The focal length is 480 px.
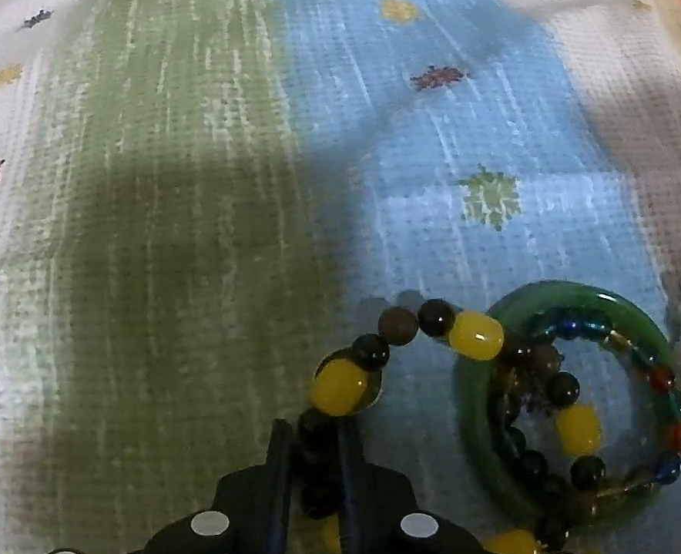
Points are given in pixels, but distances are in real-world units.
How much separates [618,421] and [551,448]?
0.078ft

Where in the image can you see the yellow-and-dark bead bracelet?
(473, 334)

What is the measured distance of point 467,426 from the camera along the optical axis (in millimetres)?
117

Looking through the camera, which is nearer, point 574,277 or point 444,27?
point 574,277

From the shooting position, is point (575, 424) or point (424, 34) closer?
point (575, 424)

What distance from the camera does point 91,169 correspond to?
149mm

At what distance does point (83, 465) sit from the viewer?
106 mm

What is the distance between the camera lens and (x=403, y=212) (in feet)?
0.46

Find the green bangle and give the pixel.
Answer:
[473,420]

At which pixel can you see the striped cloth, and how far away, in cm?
(166, 136), 15.5 cm

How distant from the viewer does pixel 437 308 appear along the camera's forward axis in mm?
120

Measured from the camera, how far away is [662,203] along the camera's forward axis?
14.6 cm

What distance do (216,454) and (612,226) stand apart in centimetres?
14.2

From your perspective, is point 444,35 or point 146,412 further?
point 444,35

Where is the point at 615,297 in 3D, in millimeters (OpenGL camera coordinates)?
(85, -4, -129)

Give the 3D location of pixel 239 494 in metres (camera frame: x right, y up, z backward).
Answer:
(-0.020, -0.043, -0.085)

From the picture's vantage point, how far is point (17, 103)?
0.543 ft

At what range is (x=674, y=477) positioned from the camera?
9.7cm

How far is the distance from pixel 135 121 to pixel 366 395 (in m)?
0.13

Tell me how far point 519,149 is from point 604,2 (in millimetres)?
149
